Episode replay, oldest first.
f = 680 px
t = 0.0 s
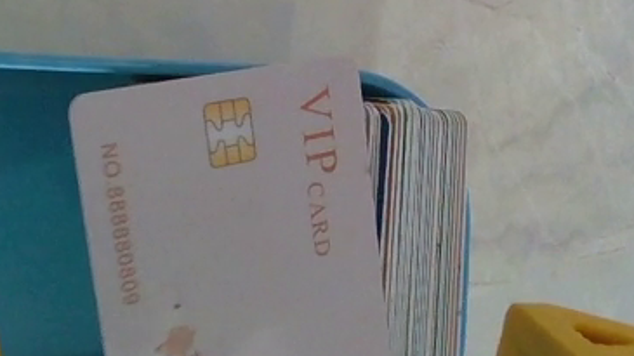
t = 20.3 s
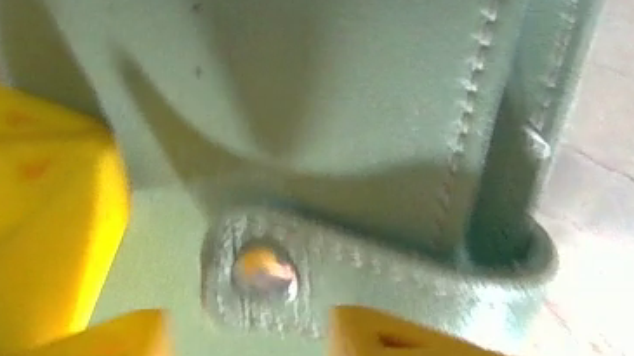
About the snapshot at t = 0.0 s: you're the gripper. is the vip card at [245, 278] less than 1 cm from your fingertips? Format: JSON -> {"result": false}
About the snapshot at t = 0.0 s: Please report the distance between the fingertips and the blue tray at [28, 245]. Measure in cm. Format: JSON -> {"result_cm": 8.1}
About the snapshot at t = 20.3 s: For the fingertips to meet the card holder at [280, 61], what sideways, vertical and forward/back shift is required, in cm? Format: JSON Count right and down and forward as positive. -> {"right_cm": 0.4, "down_cm": -3.9, "forward_cm": 0.9}
